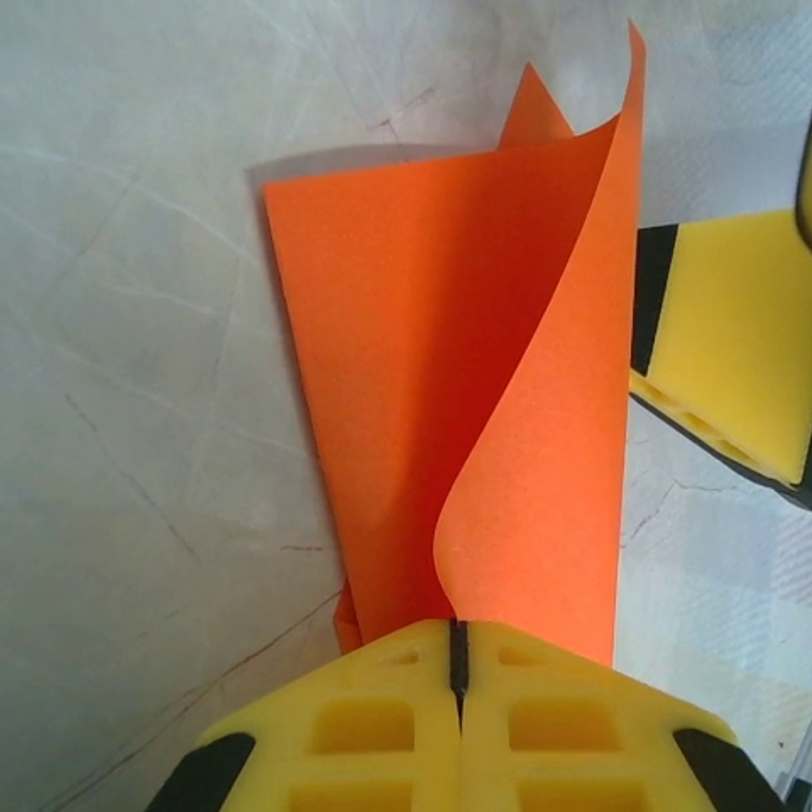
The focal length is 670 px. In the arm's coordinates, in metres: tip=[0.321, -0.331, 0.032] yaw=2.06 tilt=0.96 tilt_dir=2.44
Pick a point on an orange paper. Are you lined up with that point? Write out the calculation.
Orange paper: pixel (459, 288)
Going straight down, the gripper lands at: (394, 634)
Gap right in the picture ≈ 0.001 m
Gap up in the picture ≈ 0.051 m
Picture right, in the arm's axes = (cos(yaw), sin(yaw)) = (cos(2.06), sin(2.06)) = (-0.470, 0.883)
Picture up, in the arm's axes = (-sin(yaw), cos(yaw)) = (-0.883, -0.470)
Move = gap right × picture right + gap up × picture up = 0.001 × (-0.470, 0.883) + 0.051 × (-0.883, -0.470) = (-0.046, -0.023) m
New position = tip + move = (0.321, -0.331) + (-0.046, -0.023) = (0.275, -0.354) m
Length of the move = √((-0.046)² + (-0.023)²) = 0.051 m
Lined up (within 0.02 m)? 0.051 ≥ 0.02, so no
